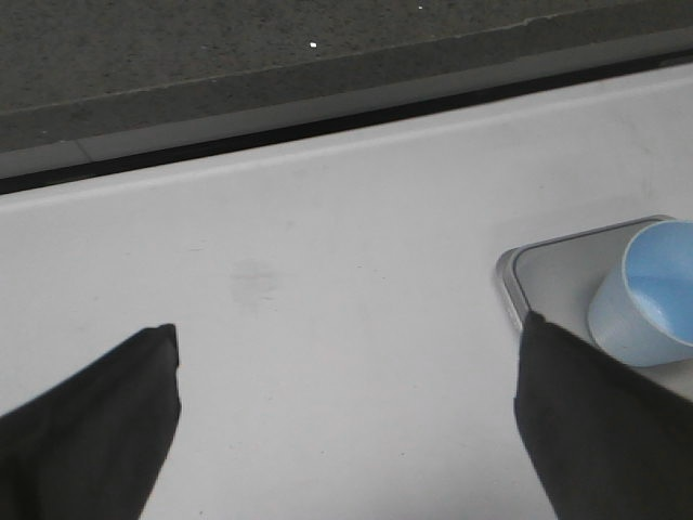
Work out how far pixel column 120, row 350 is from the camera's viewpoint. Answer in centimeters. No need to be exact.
The camera is 9 centimeters from pixel column 120, row 350.
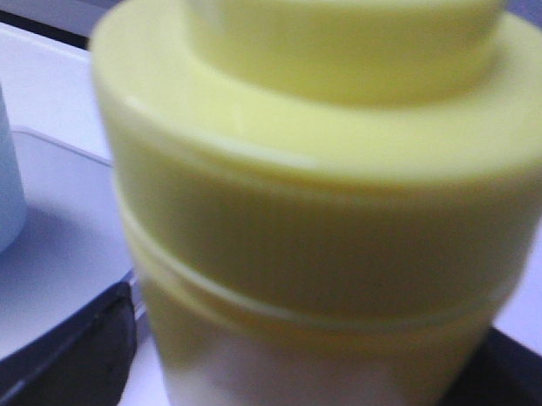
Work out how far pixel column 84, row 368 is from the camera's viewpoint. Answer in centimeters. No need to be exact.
The camera is 9 centimeters from pixel column 84, row 368.
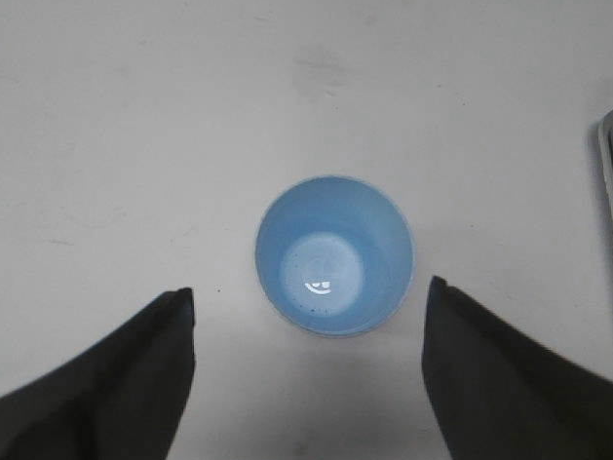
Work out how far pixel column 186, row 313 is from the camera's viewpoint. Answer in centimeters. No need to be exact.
The camera is 11 centimeters from pixel column 186, row 313.
